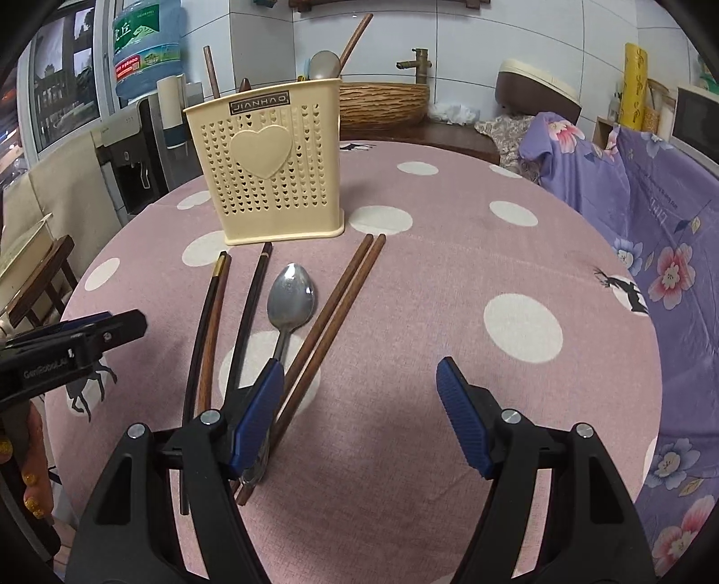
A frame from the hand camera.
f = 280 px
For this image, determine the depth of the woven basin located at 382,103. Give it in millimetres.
602

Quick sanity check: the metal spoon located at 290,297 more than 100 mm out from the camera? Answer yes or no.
Yes

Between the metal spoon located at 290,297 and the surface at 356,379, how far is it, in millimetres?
76

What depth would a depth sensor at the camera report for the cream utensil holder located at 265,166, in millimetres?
219

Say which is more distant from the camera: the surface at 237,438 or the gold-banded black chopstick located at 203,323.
gold-banded black chopstick located at 203,323

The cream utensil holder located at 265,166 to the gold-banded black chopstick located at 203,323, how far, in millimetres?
145

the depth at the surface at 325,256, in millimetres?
254

